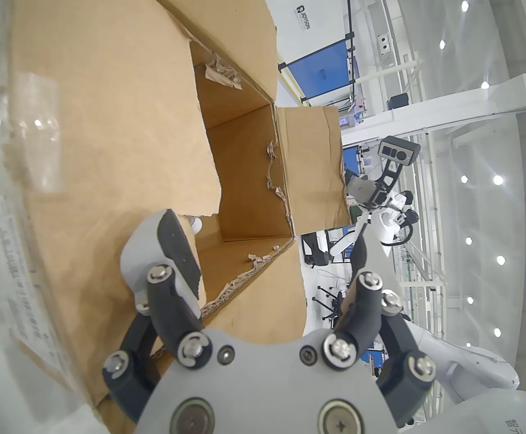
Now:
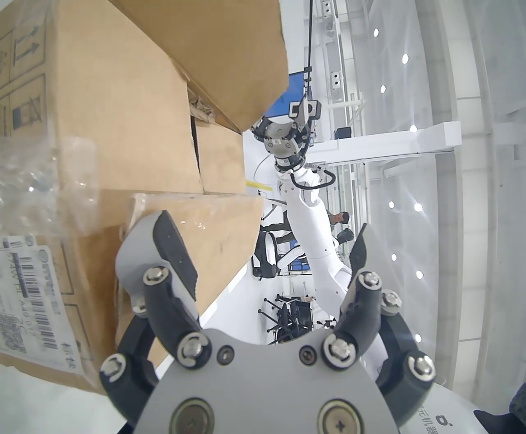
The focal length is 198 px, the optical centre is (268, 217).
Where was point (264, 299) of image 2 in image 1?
[318, 287]
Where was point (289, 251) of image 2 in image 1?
[342, 238]
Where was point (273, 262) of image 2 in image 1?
[325, 249]
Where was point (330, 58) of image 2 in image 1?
[374, 20]
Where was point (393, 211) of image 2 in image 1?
[467, 186]
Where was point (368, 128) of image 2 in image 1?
[429, 92]
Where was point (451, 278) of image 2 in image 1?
out of view
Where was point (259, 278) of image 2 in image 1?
[311, 265]
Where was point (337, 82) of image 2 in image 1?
[385, 46]
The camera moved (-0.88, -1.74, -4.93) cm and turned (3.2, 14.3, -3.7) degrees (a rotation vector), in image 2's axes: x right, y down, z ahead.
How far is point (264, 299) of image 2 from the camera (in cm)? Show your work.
Match in image 1: (318, 287)
Lens distortion: small
Corrected for the turn = (318, 287) rotated by (-3.2, -14.3, 3.7) degrees = (263, 299)
Parallax in x = 263 - 264 = -1 px, too small to triangulate
Depth ~ 340.5 cm
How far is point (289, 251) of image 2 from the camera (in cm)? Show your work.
Match in image 1: (342, 238)
Lens distortion: small
Corrected for the turn = (342, 238) rotated by (-3.2, -14.3, 3.7) degrees = (288, 251)
Parallax in x = 288 - 289 = -1 px, too small to triangulate
Depth ~ 318.6 cm
